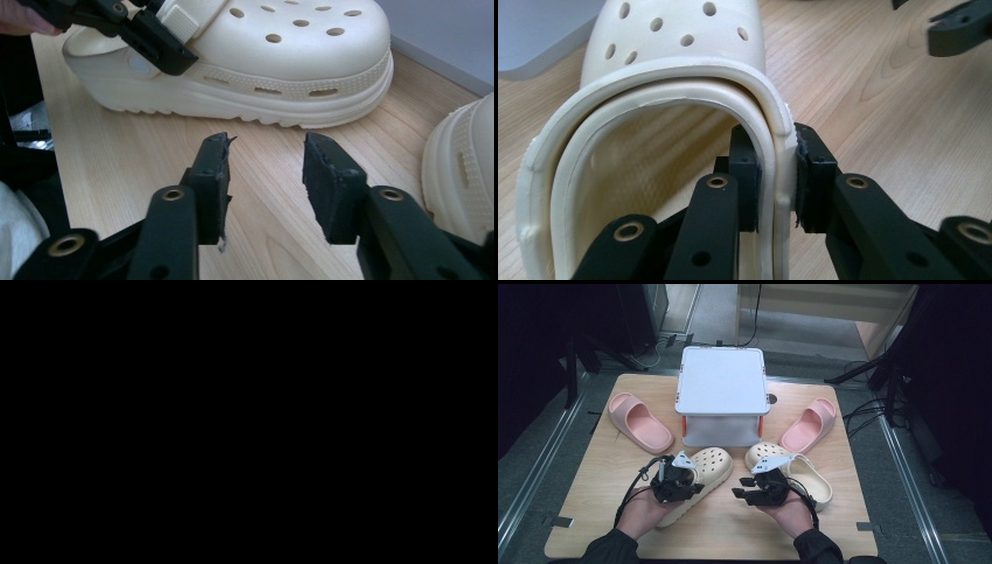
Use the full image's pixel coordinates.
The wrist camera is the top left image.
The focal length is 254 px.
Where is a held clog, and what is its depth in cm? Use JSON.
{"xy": [280, 65], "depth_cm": 15.8}
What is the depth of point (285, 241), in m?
0.16
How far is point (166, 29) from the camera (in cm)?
15.1
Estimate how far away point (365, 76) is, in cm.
16.3
